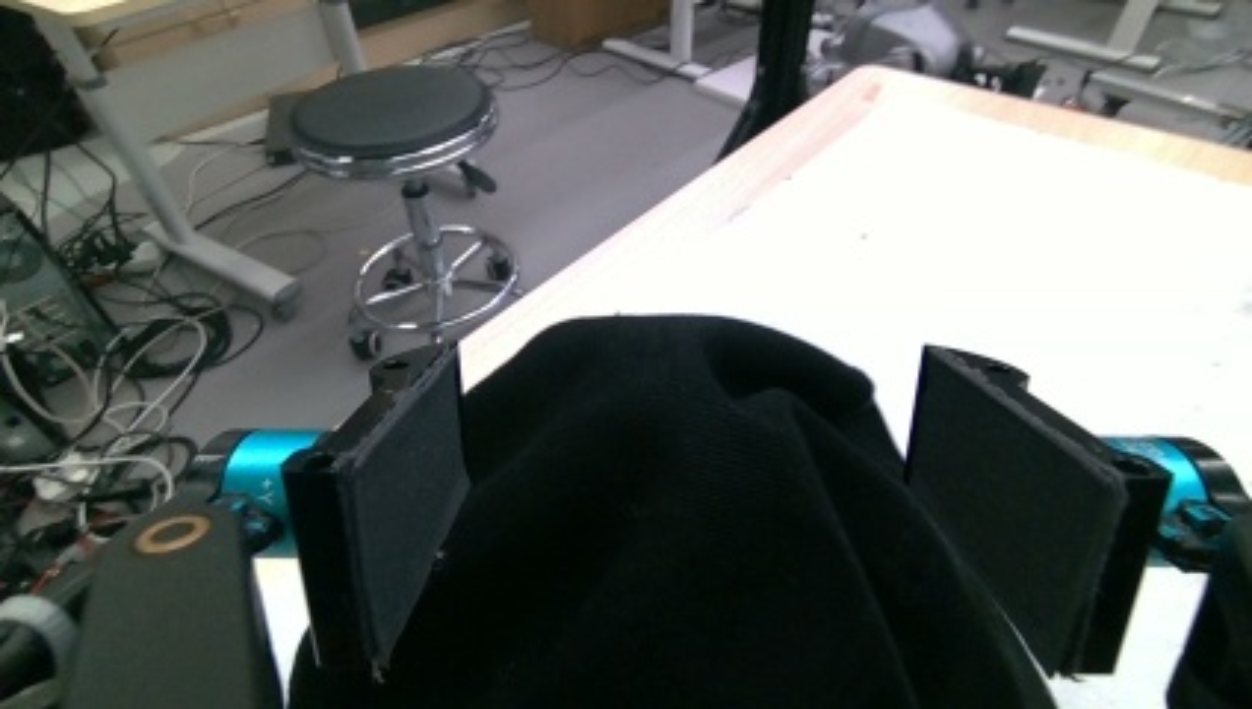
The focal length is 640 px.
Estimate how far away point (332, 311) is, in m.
1.374
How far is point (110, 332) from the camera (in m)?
1.257
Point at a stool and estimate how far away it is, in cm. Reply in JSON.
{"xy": [394, 125], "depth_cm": 94.0}
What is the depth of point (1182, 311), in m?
0.376
